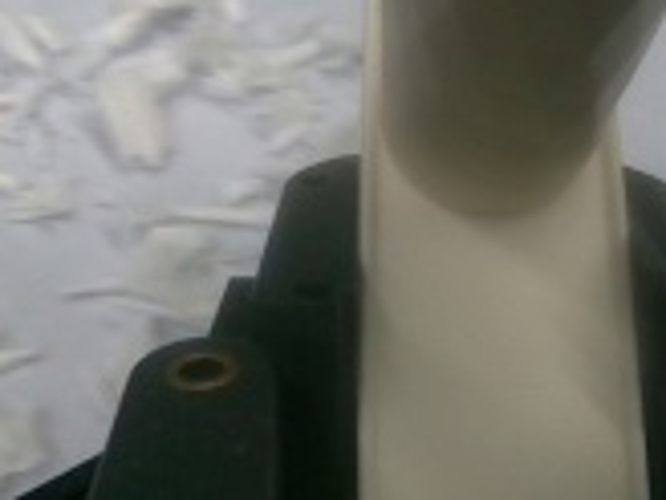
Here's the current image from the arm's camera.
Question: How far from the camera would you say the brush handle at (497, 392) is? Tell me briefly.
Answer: About 8.4 cm.

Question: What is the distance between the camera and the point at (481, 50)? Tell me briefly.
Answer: 8.0 cm, roughly.

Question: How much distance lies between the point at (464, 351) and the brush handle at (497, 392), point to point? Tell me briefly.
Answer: Around 0.5 cm.

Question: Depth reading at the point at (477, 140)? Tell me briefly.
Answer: Somewhere near 9.0 cm.

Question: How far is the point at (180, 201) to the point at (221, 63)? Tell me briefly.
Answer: 5.7 cm

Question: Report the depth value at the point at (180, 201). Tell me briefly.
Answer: Somewhere near 25.5 cm.

